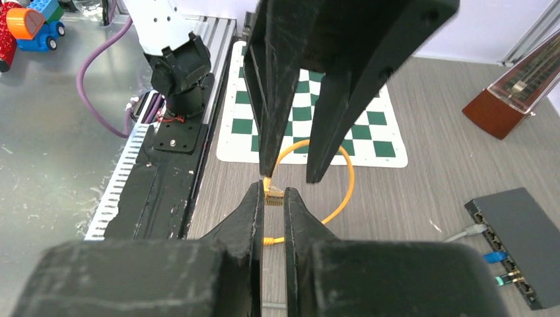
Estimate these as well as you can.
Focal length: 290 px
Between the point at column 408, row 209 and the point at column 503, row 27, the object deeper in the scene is the point at column 503, row 27.
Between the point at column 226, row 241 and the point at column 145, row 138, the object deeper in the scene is the point at column 145, row 138.
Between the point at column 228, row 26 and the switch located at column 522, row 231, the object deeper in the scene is the point at column 228, row 26.
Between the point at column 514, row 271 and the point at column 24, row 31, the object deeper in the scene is the point at column 24, row 31.
